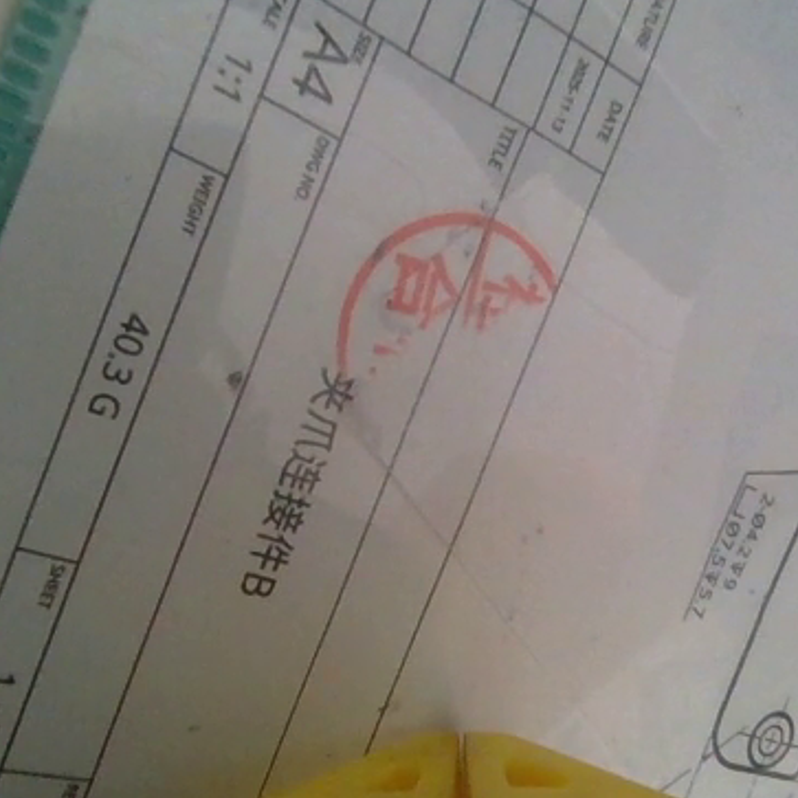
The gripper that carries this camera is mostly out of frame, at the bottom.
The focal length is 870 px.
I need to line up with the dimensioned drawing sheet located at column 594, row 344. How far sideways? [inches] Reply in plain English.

The off-center distance of the dimensioned drawing sheet from the gripper centerline is 0.5 inches to the right.

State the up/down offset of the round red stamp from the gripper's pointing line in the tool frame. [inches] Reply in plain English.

Looking through the wrist camera, the vertical separation between the gripper's forward line and the round red stamp is 2.1 inches up.

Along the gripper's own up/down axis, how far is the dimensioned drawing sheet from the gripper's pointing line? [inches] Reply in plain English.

In the gripper's frame, the dimensioned drawing sheet sits relative to its pointing line, up or down, at 1.7 inches up.

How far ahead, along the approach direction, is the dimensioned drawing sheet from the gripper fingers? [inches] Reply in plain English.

Along the tool axis, the dimensioned drawing sheet sits beyond the tool tip by 0.6 inches.

